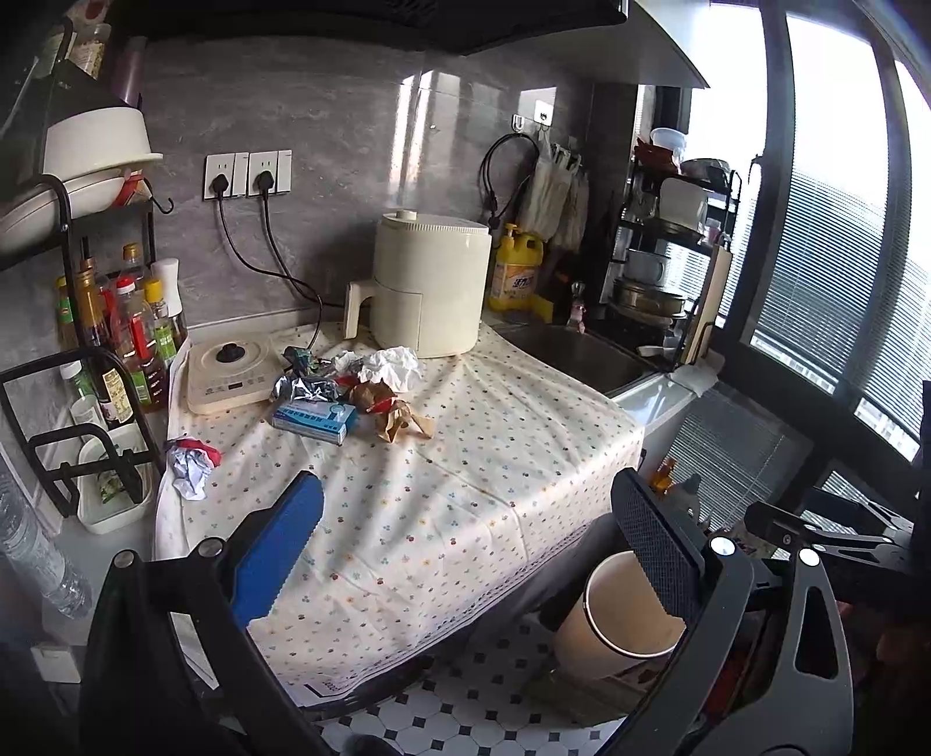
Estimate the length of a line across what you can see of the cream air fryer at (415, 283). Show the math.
Actual span ≈ 21.3 cm
Opposite edges: (372, 276), (483, 296)
Span in the image = √((483 - 372)² + (296 - 276)²) = 113 px
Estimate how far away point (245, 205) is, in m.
0.54
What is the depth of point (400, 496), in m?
0.39
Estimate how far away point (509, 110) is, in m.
0.75
